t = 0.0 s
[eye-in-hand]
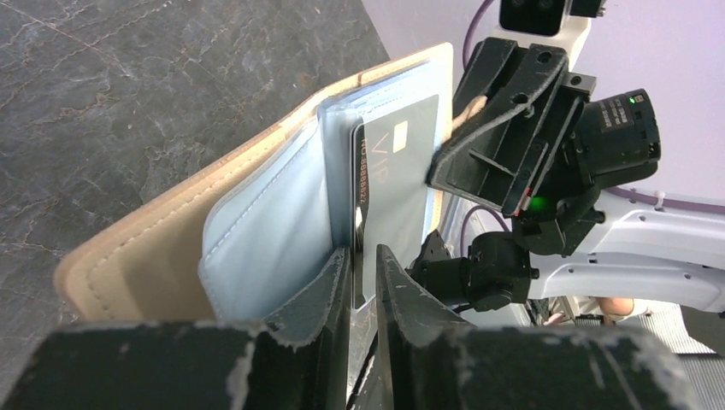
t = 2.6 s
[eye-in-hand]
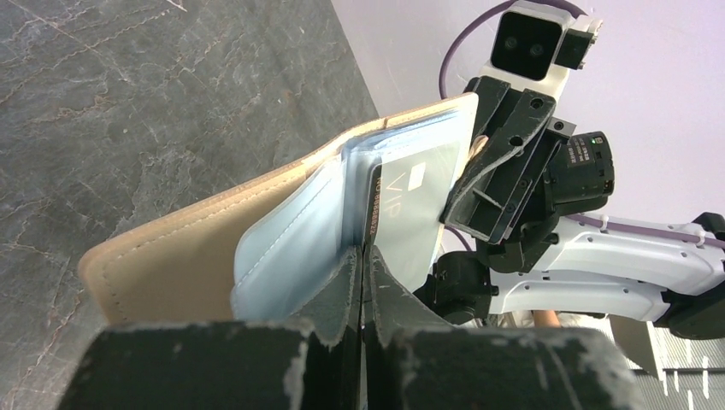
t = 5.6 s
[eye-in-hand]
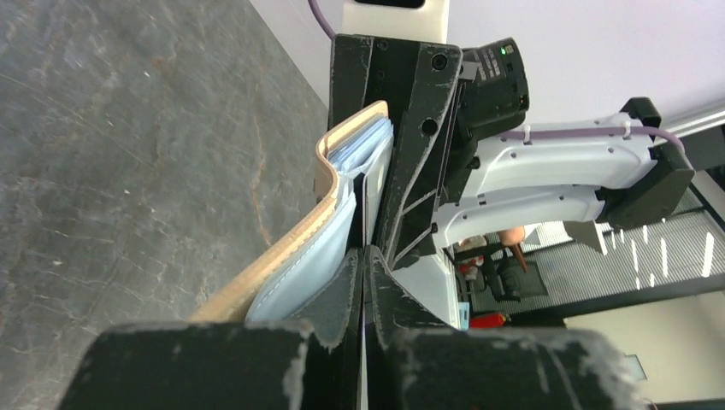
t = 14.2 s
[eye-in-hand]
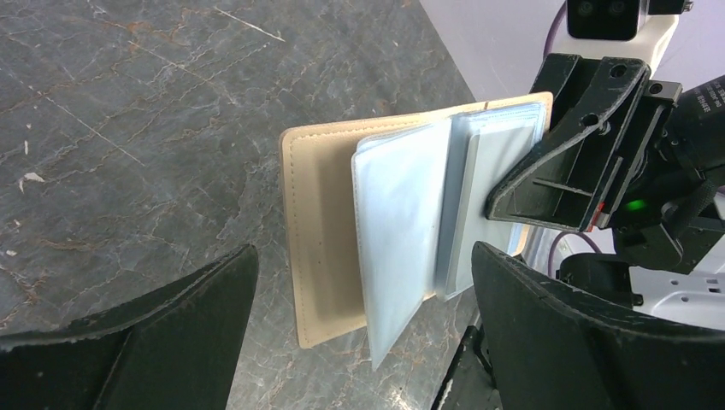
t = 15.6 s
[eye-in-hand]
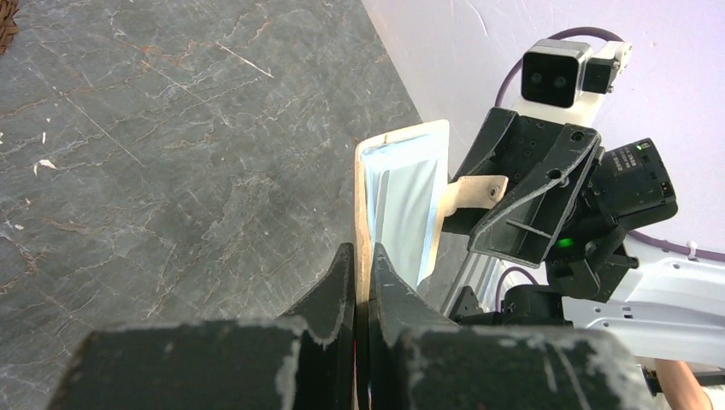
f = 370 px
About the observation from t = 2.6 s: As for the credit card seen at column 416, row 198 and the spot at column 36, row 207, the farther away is the spot at column 36, row 207.
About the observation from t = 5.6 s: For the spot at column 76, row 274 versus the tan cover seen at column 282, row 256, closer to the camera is the tan cover seen at column 282, row 256.
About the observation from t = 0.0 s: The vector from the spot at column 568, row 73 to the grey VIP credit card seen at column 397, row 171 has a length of 0.150 m.
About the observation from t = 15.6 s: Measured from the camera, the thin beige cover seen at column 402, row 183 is 0.175 m away.
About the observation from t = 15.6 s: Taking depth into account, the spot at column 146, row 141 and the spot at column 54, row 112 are 0.055 m apart.
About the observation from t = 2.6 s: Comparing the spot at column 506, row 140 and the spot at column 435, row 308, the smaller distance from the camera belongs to the spot at column 506, row 140.
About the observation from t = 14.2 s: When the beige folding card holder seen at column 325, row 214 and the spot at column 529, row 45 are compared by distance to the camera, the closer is the beige folding card holder seen at column 325, row 214.
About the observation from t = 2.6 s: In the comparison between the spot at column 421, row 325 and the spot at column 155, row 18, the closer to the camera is the spot at column 421, row 325.
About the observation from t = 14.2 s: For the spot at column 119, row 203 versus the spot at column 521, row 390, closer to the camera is the spot at column 521, row 390.
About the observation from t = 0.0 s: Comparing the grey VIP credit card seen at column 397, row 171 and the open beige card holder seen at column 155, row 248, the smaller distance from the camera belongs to the open beige card holder.
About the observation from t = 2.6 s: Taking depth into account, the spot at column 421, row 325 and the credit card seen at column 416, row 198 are 0.089 m apart.
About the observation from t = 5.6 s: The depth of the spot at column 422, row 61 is 0.183 m.
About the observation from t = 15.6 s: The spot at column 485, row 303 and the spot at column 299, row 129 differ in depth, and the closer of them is the spot at column 299, row 129.
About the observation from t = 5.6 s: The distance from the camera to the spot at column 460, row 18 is 0.578 m.
